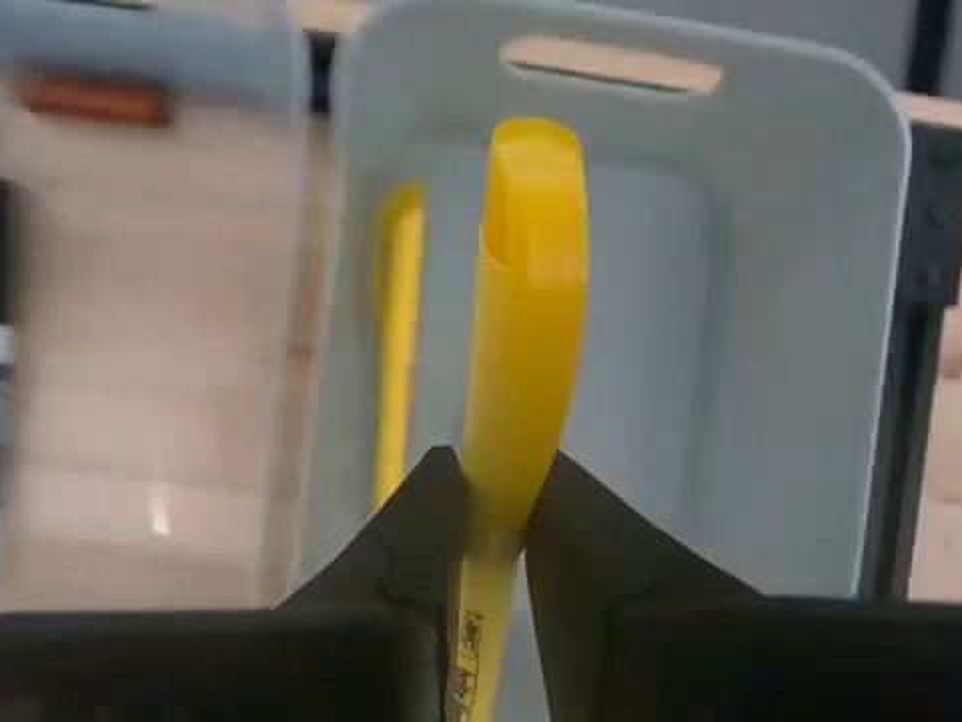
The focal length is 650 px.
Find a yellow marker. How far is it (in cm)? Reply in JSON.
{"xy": [532, 271], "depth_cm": 7.0}
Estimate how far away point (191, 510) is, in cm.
22.7
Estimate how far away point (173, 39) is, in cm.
17.4
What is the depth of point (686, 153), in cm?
20.5
